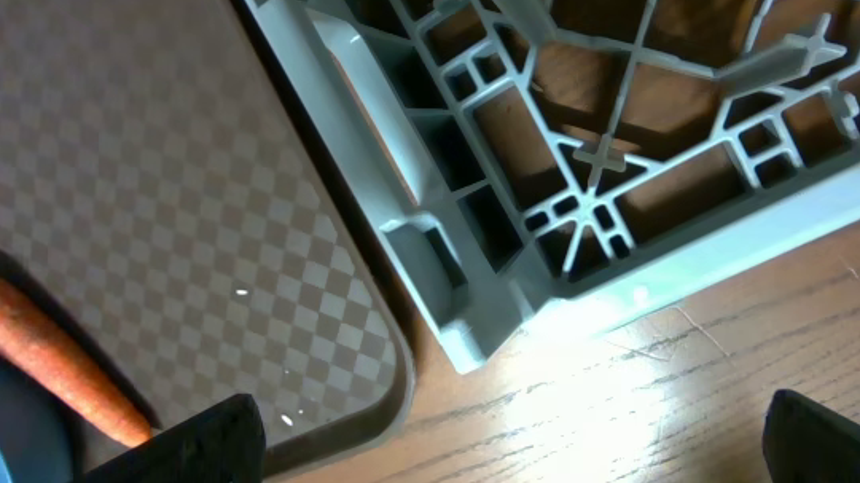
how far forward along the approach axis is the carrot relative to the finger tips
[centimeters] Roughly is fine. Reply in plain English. I'd say 16 centimetres.
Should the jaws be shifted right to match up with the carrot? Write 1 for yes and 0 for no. 0
